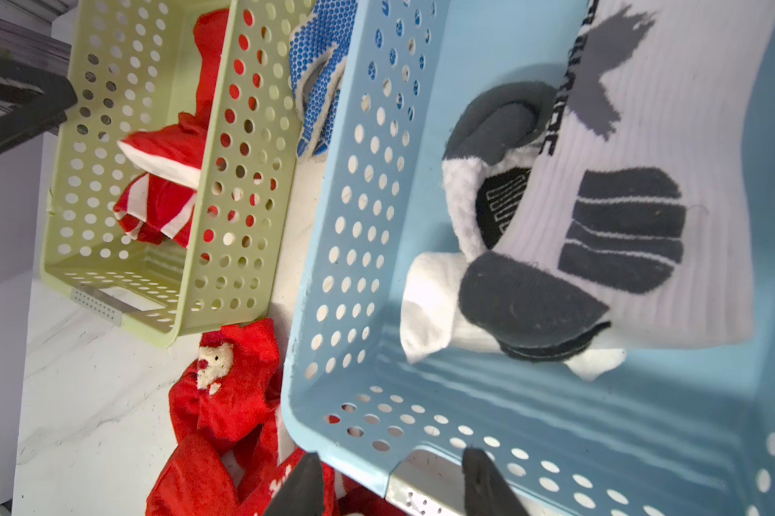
- In the camera view, which side of the white sock @ <631, 220>, right or left, faces toward the gripper?
- left
- If a plan requires the white sock @ <631, 220> to be left of the gripper in the camera view, is that requirement met?
- no
- If the arm reached for the image centre instead of the blue basket @ <712, 458>, which way would it be off from the blue basket @ <712, 458>, right or left?
- left
